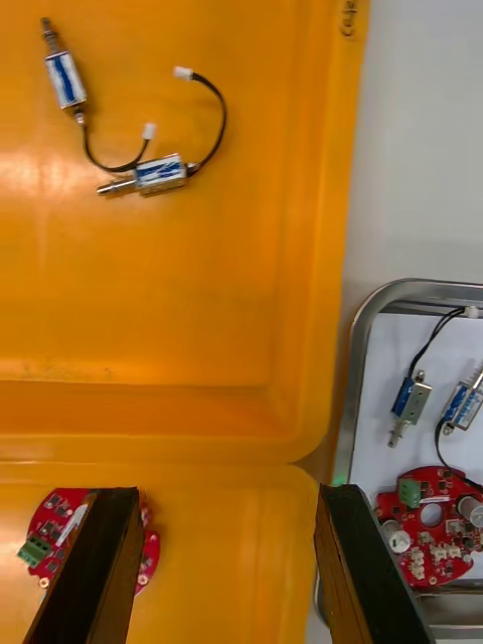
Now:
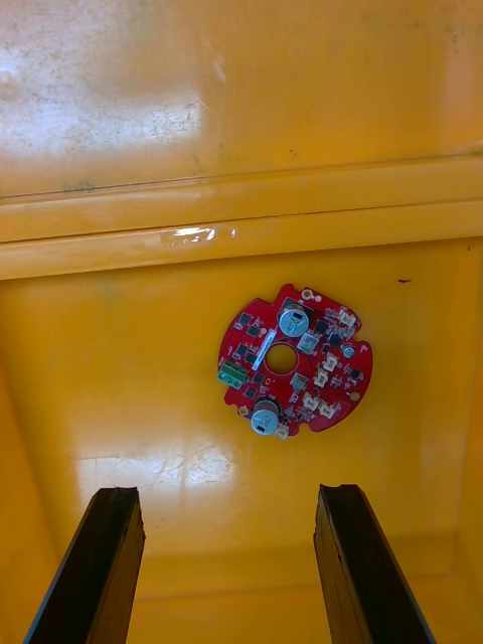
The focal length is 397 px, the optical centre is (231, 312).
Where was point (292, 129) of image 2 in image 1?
[109, 353]
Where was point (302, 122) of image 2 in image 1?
[118, 349]
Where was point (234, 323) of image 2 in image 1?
[45, 502]
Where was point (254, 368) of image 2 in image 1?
[57, 544]
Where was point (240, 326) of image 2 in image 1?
[50, 505]
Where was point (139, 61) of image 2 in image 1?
out of view
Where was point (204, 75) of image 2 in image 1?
[40, 305]
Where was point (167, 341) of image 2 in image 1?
out of view
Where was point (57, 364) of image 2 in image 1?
out of view
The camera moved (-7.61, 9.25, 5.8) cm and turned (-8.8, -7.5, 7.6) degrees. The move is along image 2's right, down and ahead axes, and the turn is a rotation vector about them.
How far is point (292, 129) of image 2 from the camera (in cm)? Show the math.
In image 1: (109, 353)
Lens distortion: small
With the camera's turn undone = (109, 353) rotated by (8.8, 7.5, -7.6) degrees = (167, 303)
Disparity in y = 303 - 129 = 174 px
Pixels from centre = 303 - 312 = -9 px
Depth = (focal length * move down - pixels from centre * move ahead) / disparity = (397 * 9.25 - (-9) * 5.8) / 174 = (3672.25 - (-52.2)) / 174 = 3724.45 / 174 = 21.4 cm
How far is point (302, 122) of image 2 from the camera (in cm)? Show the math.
In image 1: (118, 349)
Lens distortion: small
With the camera's turn undone = (118, 349) rotated by (8.8, 7.5, -7.6) degrees = (174, 299)
Disparity in y = 299 - 122 = 177 px
Pixels from centre = 299 - 312 = -13 px
Depth = (focal length * move down - pixels from centre * move ahead) / disparity = (397 * 9.25 - (-13) * 5.8) / 177 = (3672.25 - (-75.4)) / 177 = 3747.65 / 177 = 21.2 cm
